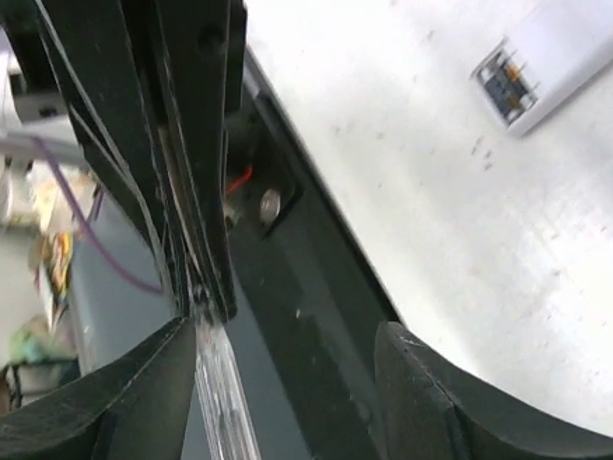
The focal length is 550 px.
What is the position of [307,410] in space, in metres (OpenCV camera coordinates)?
(0.001, 0.151, 0.452)

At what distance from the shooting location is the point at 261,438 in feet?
1.633

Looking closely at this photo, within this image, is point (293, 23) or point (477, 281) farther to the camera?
point (293, 23)

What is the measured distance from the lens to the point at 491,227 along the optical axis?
0.345 meters

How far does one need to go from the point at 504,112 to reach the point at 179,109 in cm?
24.2

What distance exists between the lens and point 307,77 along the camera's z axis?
509 millimetres

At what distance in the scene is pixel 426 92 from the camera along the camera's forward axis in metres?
0.400

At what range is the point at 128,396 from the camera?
8.8 cm

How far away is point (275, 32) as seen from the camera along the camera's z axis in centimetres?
55.8

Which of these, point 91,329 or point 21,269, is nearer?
point 91,329

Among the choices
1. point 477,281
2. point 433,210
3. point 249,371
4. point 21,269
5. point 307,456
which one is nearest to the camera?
point 477,281

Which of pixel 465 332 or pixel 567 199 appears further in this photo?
pixel 465 332

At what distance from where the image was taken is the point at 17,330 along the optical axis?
2.416 meters

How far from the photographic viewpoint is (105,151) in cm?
17.8

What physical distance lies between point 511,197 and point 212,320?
0.236 m

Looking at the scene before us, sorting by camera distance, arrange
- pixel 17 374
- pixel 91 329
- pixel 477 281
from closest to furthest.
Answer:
pixel 477 281 < pixel 91 329 < pixel 17 374

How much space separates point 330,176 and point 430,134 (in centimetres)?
10.4

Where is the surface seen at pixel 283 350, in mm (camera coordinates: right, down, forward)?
(-21, 108, 487)

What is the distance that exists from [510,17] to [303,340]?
28.6 centimetres

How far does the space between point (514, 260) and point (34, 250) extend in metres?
2.875

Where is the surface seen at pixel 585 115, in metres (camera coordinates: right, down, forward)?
(0.154, -0.063, 0.309)

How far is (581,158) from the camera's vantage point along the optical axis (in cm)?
30.8

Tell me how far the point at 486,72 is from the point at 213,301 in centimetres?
25.7
